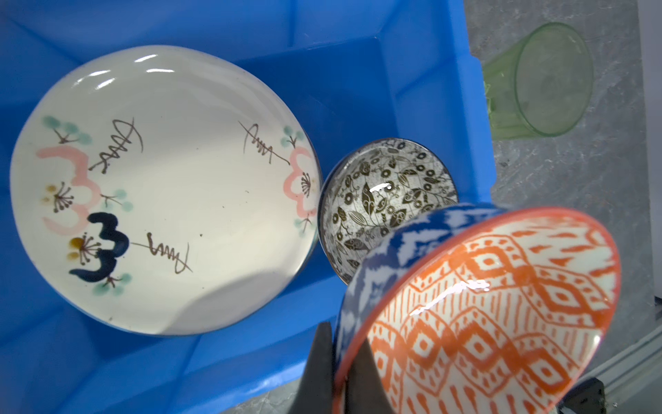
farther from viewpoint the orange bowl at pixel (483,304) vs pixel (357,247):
Pixel (357,247)
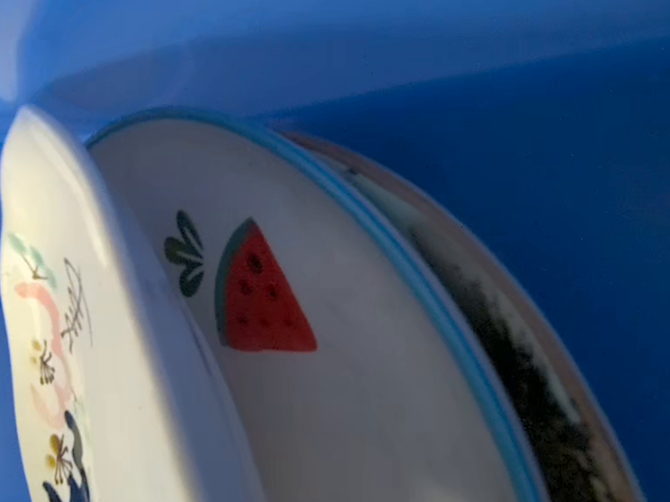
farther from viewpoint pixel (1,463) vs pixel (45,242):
Pixel (1,463)
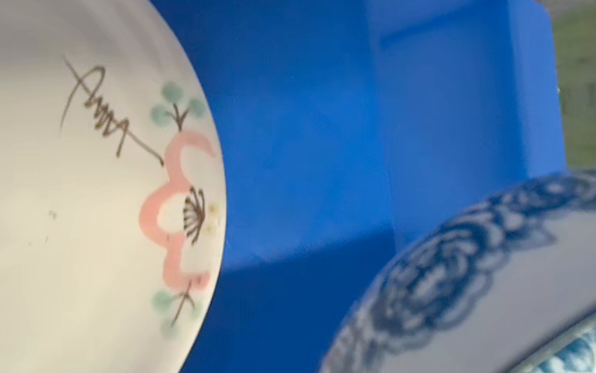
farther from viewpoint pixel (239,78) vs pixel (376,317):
Pixel (239,78)
